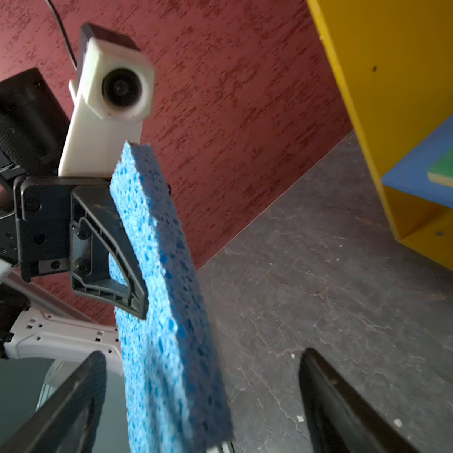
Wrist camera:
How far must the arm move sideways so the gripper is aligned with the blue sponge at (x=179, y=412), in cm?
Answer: left: 0.5 centimetres
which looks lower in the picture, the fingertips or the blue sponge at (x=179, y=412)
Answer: the blue sponge at (x=179, y=412)
